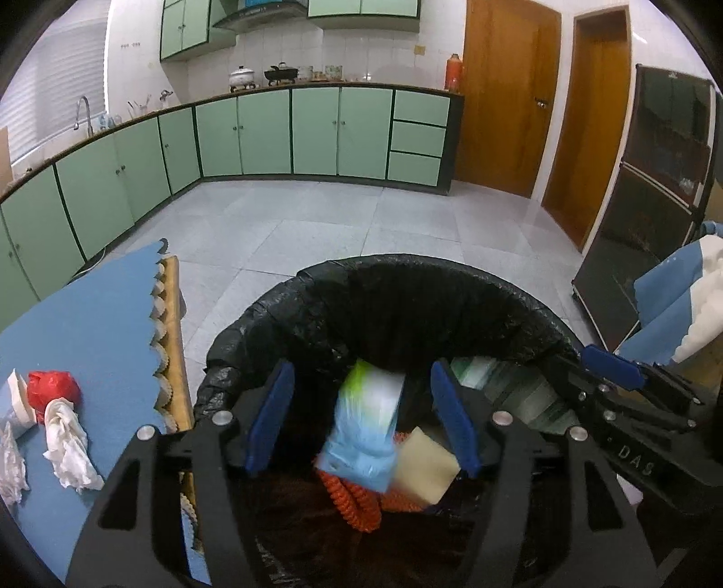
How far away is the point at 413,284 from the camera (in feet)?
0.942

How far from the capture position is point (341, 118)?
164.3 centimetres

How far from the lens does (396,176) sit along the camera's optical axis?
187.2 centimetres

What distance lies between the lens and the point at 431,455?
1.030 feet

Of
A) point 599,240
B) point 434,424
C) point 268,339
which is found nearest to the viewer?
point 268,339

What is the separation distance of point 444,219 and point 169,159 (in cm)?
210.8

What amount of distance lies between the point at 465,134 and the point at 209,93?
254.8cm

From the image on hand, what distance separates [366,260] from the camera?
0.275 m

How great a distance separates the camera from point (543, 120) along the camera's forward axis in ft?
5.649

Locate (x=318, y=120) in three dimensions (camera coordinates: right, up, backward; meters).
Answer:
(-0.323, 1.245, -1.671)

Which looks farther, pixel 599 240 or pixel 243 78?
pixel 243 78

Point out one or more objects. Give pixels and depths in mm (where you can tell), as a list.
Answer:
- pale yellow sponge (424,466): 298 mm
- trash bin (452,289): 285 mm
- red crumpled bag (54,384)
- white tissue (68,438)
- blue-covered table (90,307)
- blue-and-green packet (366,420)

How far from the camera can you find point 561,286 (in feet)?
3.876

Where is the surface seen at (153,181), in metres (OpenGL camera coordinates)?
(-1.561, 0.853, -1.488)

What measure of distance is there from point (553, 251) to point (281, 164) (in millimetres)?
2048

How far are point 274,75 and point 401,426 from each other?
2413 mm

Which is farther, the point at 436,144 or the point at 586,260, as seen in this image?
the point at 436,144

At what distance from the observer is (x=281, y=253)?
48.49 inches
